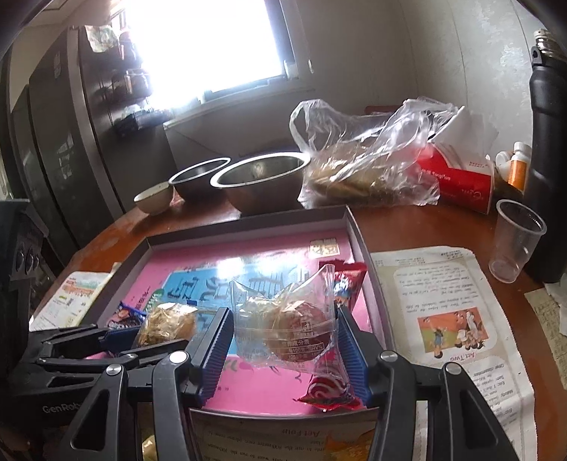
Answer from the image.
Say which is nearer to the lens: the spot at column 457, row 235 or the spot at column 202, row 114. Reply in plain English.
Of the spot at column 457, row 235 and the spot at column 202, row 114, the shallower in depth is the spot at column 457, row 235.
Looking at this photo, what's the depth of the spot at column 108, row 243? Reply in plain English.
The spot at column 108, row 243 has a depth from the camera of 44.7 centimetres.
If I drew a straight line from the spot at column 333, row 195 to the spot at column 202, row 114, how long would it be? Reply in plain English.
Straight-line distance, the spot at column 333, row 195 to the spot at column 202, row 114: 117.6 centimetres.
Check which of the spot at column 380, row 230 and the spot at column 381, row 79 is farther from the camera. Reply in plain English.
Comparing the spot at column 381, row 79 and the spot at column 380, row 230, the more distant object is the spot at column 381, row 79.
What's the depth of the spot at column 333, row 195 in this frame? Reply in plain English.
The spot at column 333, row 195 lies at roughly 35.1 centimetres from the camera.
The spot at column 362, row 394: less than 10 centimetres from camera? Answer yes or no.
Yes.
